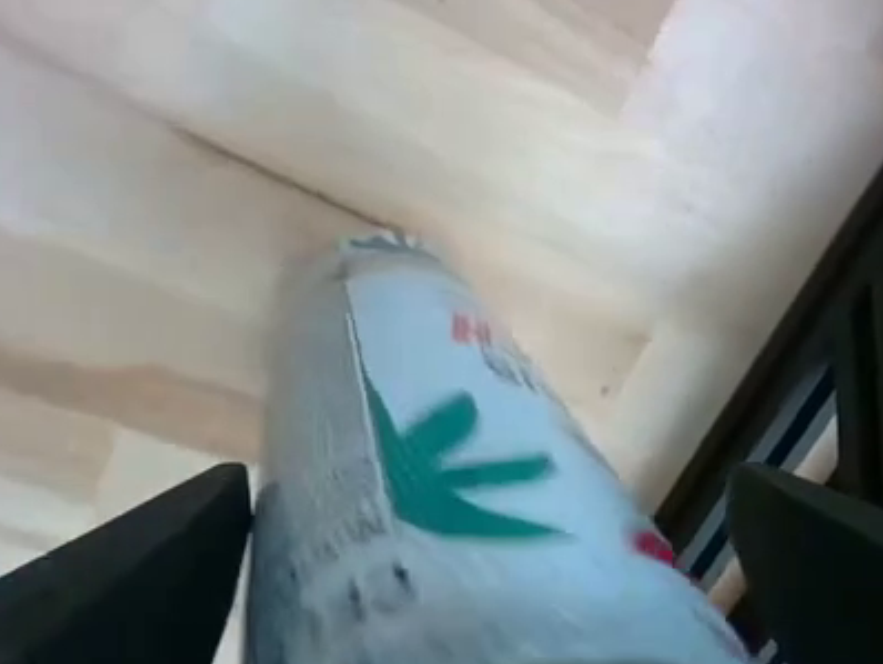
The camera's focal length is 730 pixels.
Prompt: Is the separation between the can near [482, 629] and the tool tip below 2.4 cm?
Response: No.

